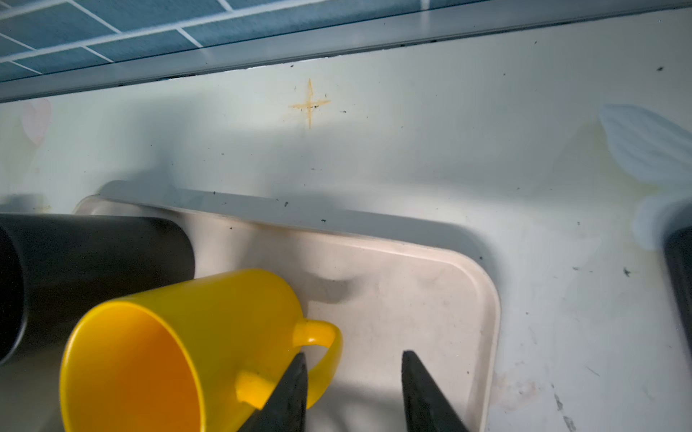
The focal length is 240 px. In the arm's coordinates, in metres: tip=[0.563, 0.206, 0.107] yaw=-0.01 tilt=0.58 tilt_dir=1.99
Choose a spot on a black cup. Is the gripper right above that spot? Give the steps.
Black cup: pixel (73, 261)
Where the gripper would land: (380, 307)
Offset right in the image ≈ -0.162 m
Offset up in the image ≈ 0.035 m
Image right, in the arm's axes = (cos(yaw), sin(yaw)) = (cos(-0.01), sin(-0.01)) = (1.000, -0.010)
Image up, in the arm's axes = (-sin(yaw), cos(yaw)) = (0.010, 1.000)
Move = offset right × image right + offset up × image up = -0.162 × (1.000, -0.010) + 0.035 × (0.010, 1.000) = (-0.162, 0.037) m
Target = tip + move = (0.563, 0.206) + (-0.162, 0.037) = (0.401, 0.243) m
Length of the move = √((-0.162)² + 0.037²) = 0.166 m
Lined up (within 0.02 m)? 0.166 ≥ 0.02, so no
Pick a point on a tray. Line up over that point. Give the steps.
Tray: pixel (404, 296)
Where the gripper would land: (380, 307)
Offset right in the image ≈ 0.018 m
Offset up in the image ≈ 0.008 m
Image right, in the arm's axes = (cos(yaw), sin(yaw)) = (cos(-0.01), sin(-0.01)) = (1.000, -0.010)
Image up, in the arm's axes = (-sin(yaw), cos(yaw)) = (0.010, 1.000)
Move = offset right × image right + offset up × image up = 0.018 × (1.000, -0.010) + 0.008 × (0.010, 1.000) = (0.018, 0.008) m
Target = tip + move = (0.563, 0.206) + (0.018, 0.008) = (0.581, 0.214) m
Length of the move = √(0.018² + 0.008²) = 0.01970 m
Already lined up (within 0.02 m)? 0.01970 < 0.02, so yes
